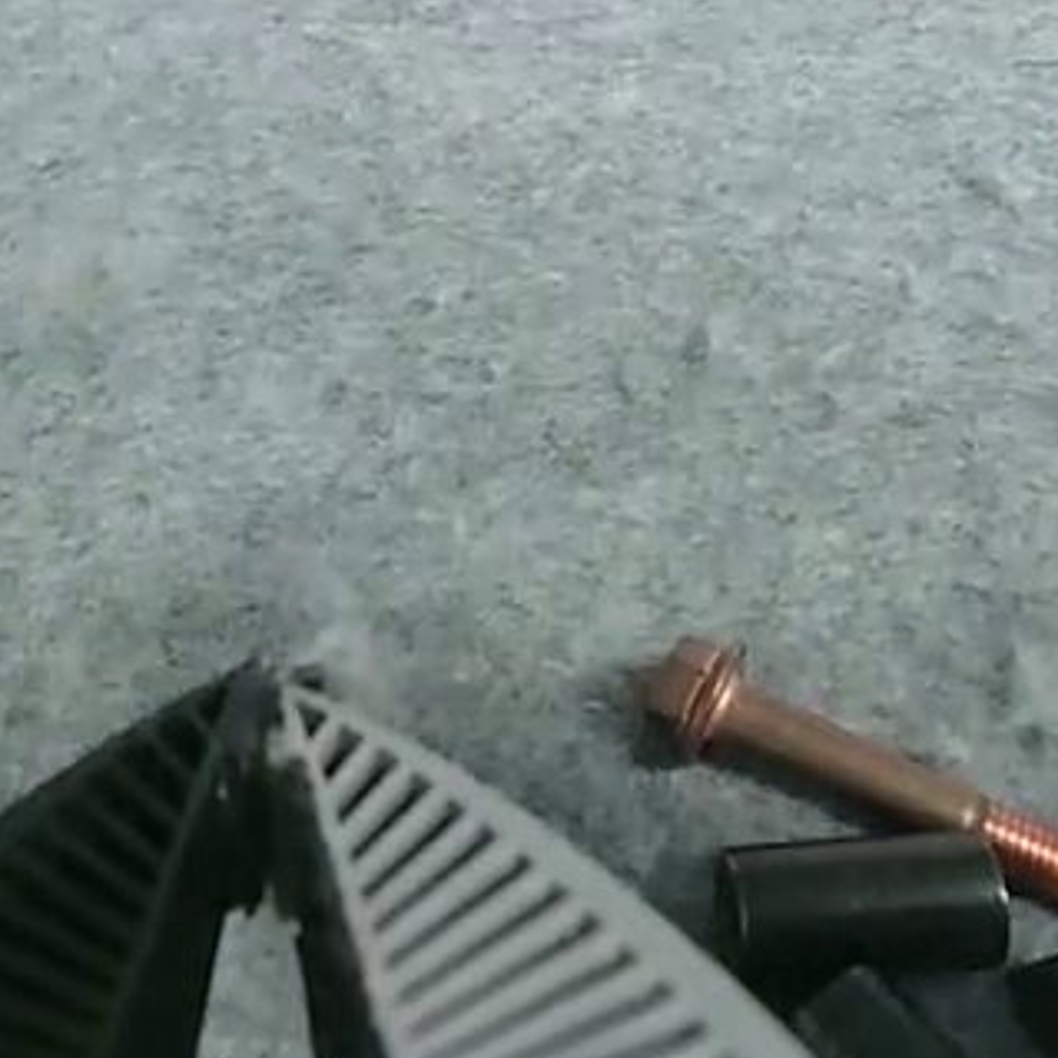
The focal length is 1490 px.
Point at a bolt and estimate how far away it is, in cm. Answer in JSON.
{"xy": [873, 771], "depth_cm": 20.6}
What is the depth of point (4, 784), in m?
0.229
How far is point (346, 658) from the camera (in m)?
0.239
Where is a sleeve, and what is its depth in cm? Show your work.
Position in the image: (863, 903)
Edge pixels: (718, 934), (1008, 909)
Apparent span = sqrt((1008 - 718)^2 + (934 - 909)^2) = 291 px
True span: about 3.5 cm
Distance from the camera = focal length * true span / apparent span = 1490 * 3.5 / 291 = 17.9 cm
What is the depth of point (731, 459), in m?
0.262
